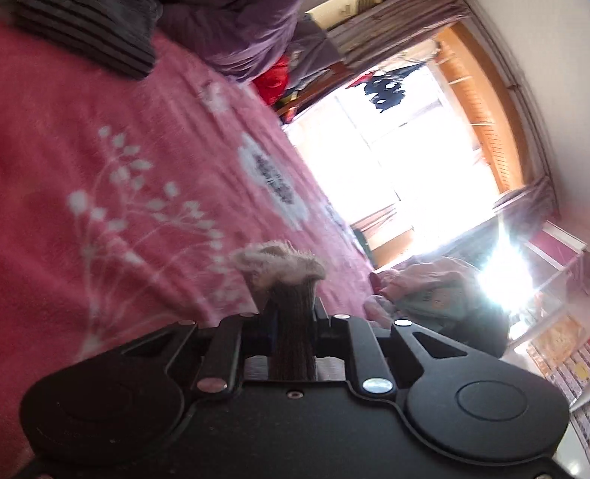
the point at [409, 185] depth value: 3.3 m
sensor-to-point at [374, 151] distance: 3.3 m
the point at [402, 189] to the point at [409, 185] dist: 0.1 m
